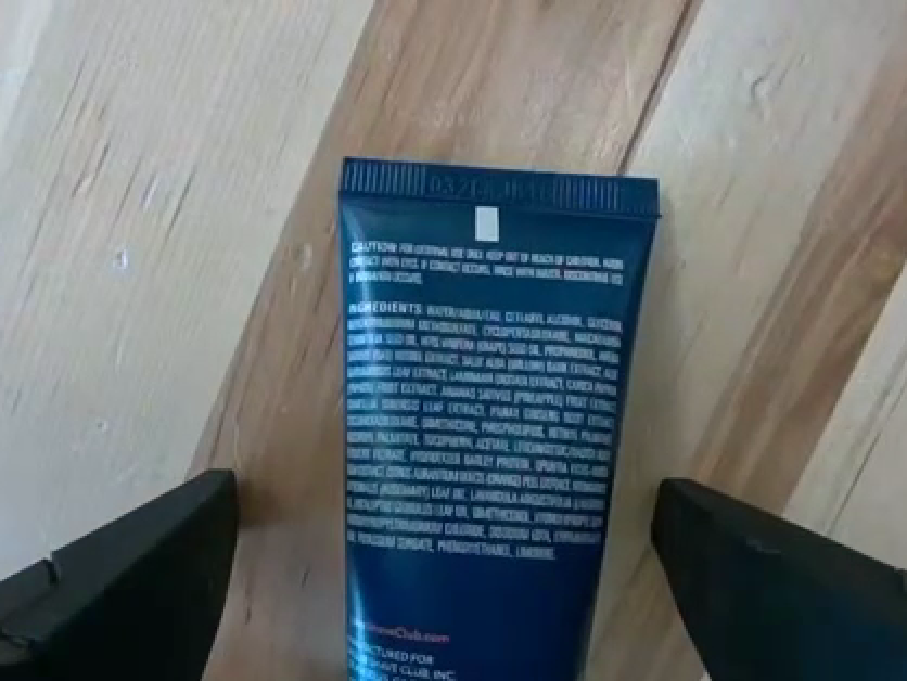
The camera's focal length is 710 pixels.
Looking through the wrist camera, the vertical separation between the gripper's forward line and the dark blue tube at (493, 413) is 2.2 cm up.
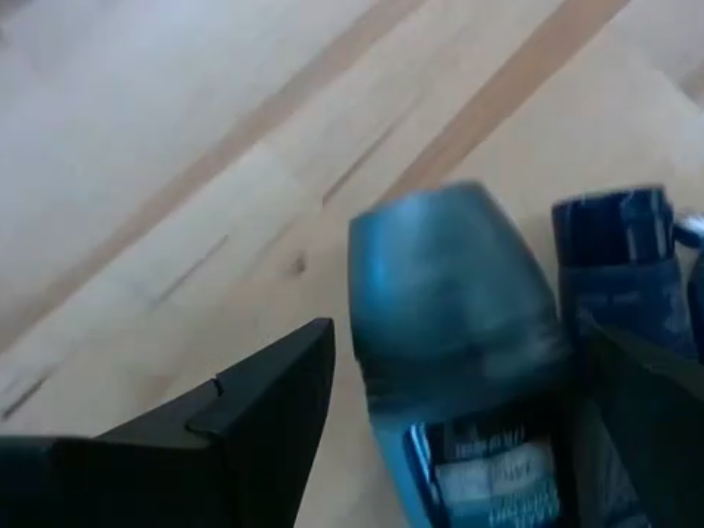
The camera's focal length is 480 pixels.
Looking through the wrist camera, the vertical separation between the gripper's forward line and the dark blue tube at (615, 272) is 1.6 cm up.
